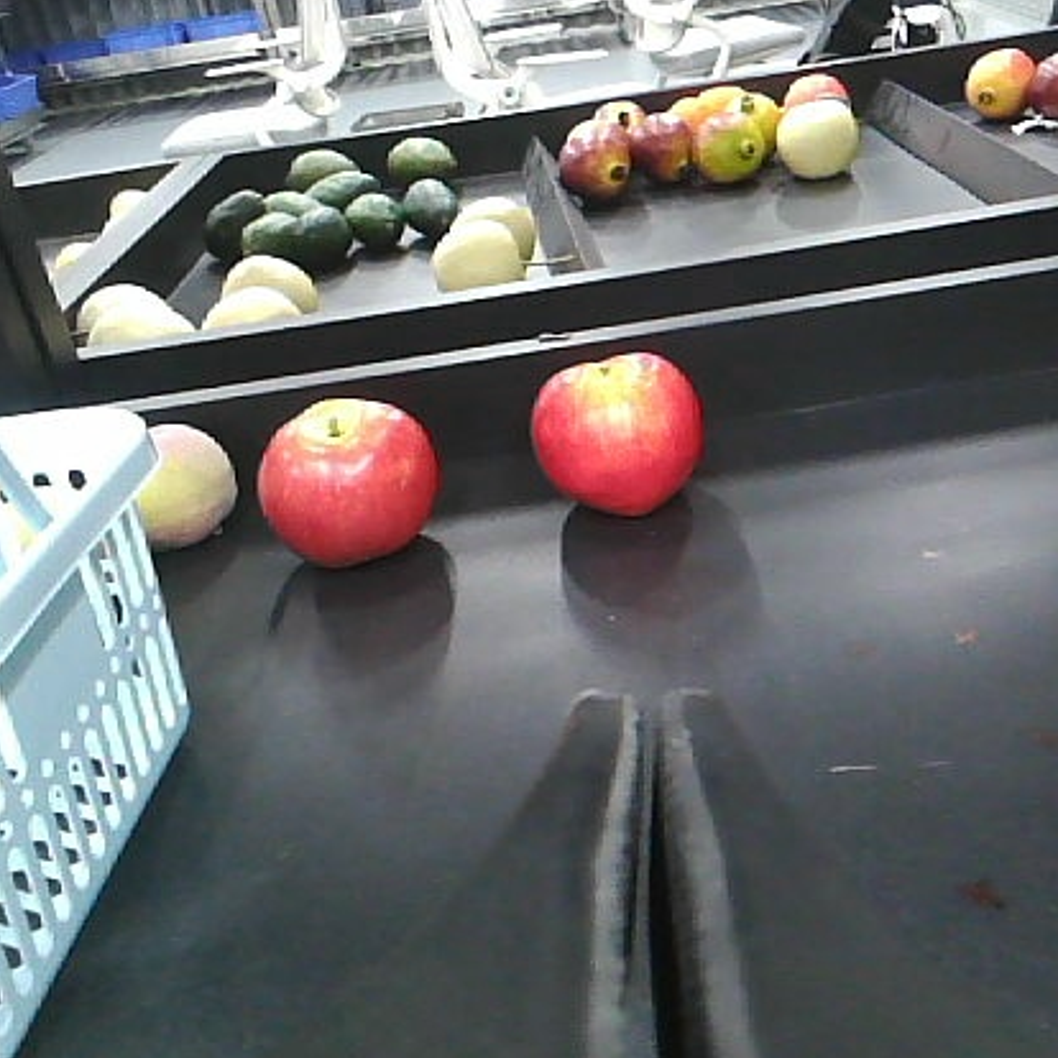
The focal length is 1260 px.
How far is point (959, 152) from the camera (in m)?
1.297
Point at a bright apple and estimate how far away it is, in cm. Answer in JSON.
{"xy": [348, 484], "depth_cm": 69.1}
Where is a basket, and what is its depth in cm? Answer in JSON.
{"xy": [6, 670], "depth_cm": 43.7}
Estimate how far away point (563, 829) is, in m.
0.090
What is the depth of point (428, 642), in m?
0.652
